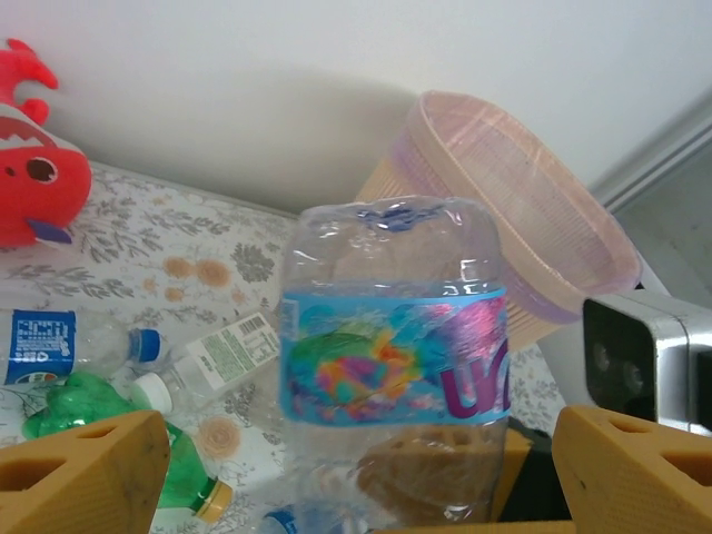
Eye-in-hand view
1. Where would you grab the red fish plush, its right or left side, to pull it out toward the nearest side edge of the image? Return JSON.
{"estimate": "left"}
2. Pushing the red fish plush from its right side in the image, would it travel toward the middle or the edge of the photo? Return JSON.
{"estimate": "the edge"}
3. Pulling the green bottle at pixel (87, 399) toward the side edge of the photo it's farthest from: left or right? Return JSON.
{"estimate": "right"}
